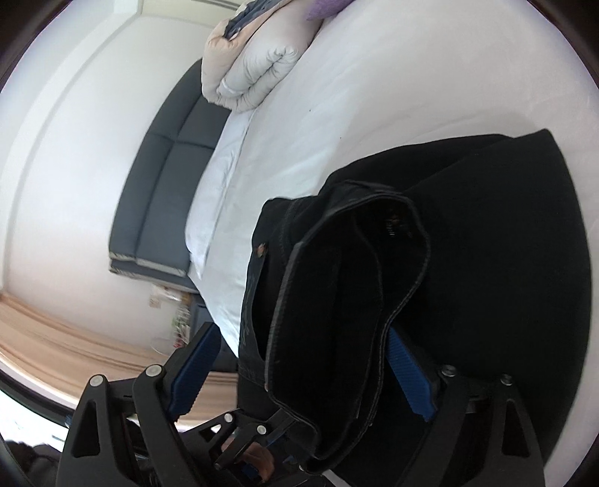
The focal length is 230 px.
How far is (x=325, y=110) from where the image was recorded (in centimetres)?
30.6

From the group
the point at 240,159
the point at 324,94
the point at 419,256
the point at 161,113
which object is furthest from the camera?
the point at 161,113

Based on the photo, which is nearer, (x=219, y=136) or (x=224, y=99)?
(x=224, y=99)

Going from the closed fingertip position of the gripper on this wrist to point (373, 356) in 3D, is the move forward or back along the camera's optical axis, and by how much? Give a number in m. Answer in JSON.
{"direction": "back", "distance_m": 0.036}

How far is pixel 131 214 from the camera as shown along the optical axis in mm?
1338

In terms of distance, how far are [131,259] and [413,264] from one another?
5.713 feet

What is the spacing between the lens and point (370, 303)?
0.098 metres

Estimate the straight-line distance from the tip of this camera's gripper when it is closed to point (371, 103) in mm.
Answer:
239

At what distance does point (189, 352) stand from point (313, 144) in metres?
0.319

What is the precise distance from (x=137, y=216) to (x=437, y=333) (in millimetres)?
1826

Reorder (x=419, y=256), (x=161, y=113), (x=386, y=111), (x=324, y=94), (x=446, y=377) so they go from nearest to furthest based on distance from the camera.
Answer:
(x=446, y=377)
(x=419, y=256)
(x=386, y=111)
(x=324, y=94)
(x=161, y=113)

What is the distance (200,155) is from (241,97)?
642 millimetres

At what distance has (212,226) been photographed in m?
1.115

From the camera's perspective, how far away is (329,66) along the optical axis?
1.156 ft

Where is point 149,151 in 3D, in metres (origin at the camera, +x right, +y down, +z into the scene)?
(-1.191, -0.852, 1.382)

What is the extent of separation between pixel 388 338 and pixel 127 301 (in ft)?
5.874

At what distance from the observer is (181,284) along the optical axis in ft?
4.637

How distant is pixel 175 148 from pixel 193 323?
133.3 centimetres

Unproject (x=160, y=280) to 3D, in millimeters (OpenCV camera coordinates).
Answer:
(-940, 136, 1335)

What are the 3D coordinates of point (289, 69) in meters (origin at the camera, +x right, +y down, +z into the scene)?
(-0.047, -0.813, 0.734)

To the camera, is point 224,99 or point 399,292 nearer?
point 399,292

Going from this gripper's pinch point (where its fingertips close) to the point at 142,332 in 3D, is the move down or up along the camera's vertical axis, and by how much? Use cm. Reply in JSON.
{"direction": "down", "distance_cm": 49.3}

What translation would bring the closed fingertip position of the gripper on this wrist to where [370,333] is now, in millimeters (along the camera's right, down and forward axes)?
(30, -3, -33)

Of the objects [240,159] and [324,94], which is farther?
[240,159]

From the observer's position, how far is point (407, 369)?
76mm

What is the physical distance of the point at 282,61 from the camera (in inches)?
27.44

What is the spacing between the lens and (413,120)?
0.152 m
